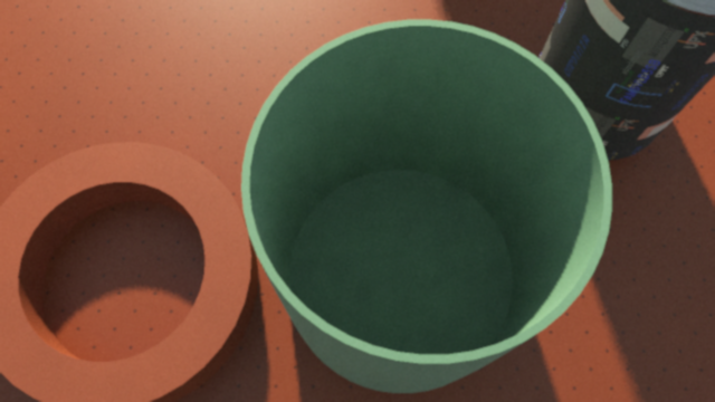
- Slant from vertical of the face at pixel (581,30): 0°
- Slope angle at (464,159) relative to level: 88°
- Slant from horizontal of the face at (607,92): 90°
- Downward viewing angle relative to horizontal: 70°
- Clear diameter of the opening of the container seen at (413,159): 10 centimetres
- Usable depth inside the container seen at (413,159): 11 centimetres
